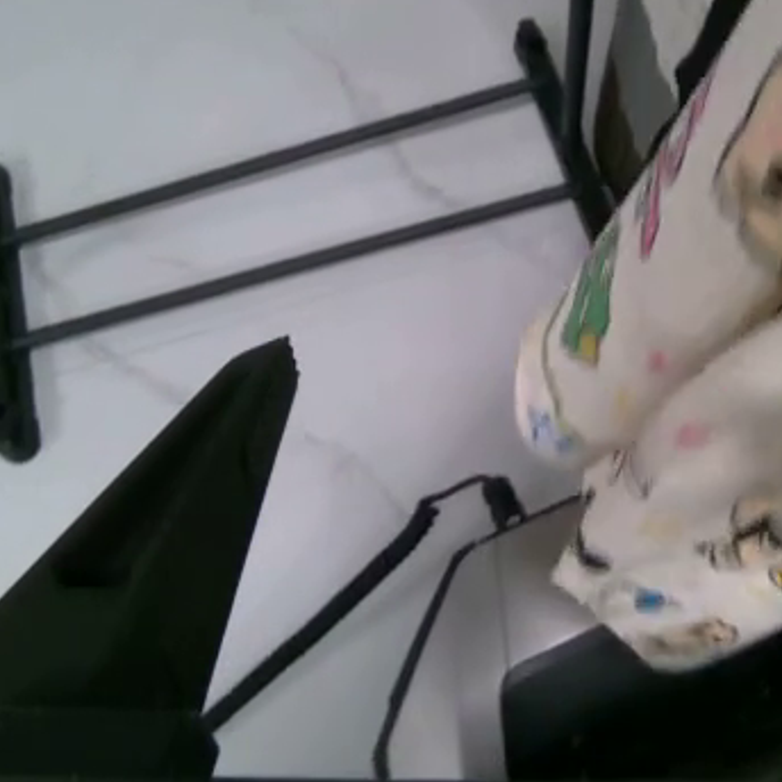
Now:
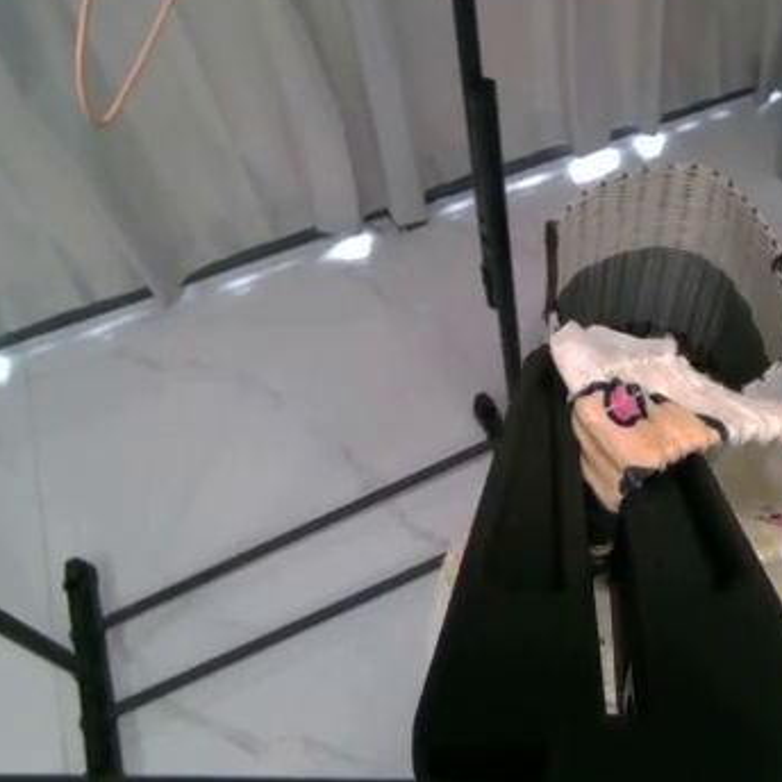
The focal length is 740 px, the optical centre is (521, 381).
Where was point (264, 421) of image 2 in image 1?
[236, 18]
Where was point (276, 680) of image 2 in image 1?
[226, 335]
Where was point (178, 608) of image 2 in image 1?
[110, 233]
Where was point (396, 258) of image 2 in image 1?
out of view
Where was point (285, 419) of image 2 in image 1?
[264, 19]
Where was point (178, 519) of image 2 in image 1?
[116, 127]
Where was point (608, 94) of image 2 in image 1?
out of view
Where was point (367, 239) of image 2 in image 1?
out of view
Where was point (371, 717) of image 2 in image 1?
[339, 393]
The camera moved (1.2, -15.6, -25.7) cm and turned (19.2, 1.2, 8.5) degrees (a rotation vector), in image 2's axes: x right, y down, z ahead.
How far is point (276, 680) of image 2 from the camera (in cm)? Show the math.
In image 1: (226, 335)
Lens distortion: small
With the camera's turn undone = (226, 335) rotated by (-19.2, -1.2, -8.5) degrees = (209, 637)
Parallax in x = 209 − 276 = -67 px
Pixels from centre = 209 − 521 = -312 px
Depth = (focal length × move right − pixels from centre × move ahead) ÷ parallax = (740 × 1.2 − (-312) × (-25.7)) ÷ (-67) = (888 − 8018.4) ÷ (-67) = -7130.4 ÷ (-67) = 106.4 cm
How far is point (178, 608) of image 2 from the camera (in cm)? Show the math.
In image 1: (110, 233)
Lens distortion: small
With the camera's turn undone = (110, 233) rotated by (-19.2, -1.2, -8.5) degrees = (89, 547)
Parallax in x = 89 − 178 = -89 px
Pixels from centre = 89 − 521 = -432 px
Depth = (focal length × move right − pixels from centre × move ahead) ÷ parallax = (740 × 1.2 − (-432) × (-25.7)) ÷ (-89) = (888 − 11102.4) ÷ (-89) = -10214.4 ÷ (-89) = 114.8 cm
